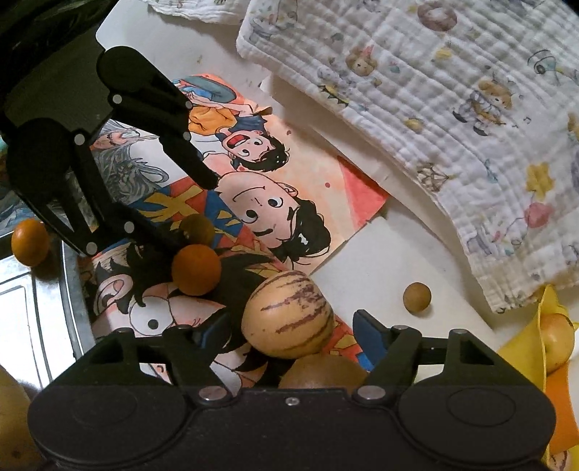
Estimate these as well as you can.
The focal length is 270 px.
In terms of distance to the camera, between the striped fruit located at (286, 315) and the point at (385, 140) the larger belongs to the point at (385, 140).
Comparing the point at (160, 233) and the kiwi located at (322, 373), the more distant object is the point at (160, 233).
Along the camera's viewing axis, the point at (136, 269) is 17.0 centimetres out.
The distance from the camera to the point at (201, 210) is 22.0 centimetres.
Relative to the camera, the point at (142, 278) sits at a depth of 16.8 centimetres.
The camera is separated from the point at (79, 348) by 11.2 centimetres.
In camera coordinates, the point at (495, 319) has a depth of 24.5 centimetres.
